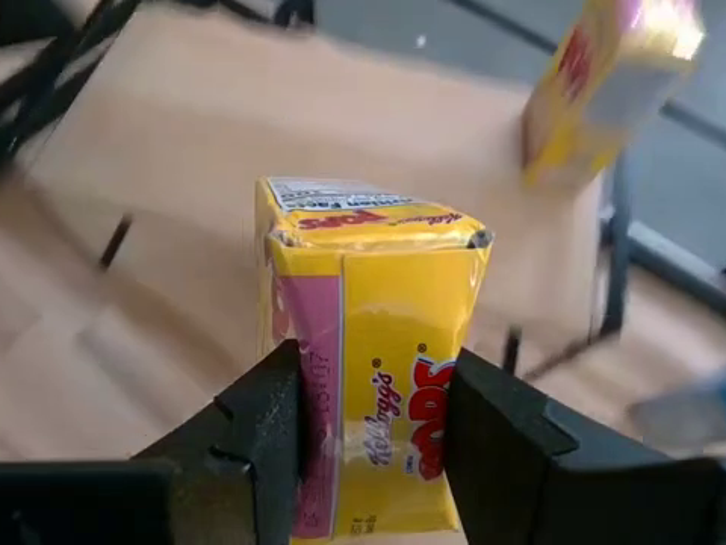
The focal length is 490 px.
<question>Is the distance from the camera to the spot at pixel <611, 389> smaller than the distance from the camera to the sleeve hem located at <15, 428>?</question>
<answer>I don't see a sleeve hem.</answer>
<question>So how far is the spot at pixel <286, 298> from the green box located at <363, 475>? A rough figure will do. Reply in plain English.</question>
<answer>There isn't a green box in this view.</answer>
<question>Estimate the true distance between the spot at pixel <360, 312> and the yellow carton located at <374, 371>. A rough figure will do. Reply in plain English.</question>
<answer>Best guess: 11 mm.</answer>
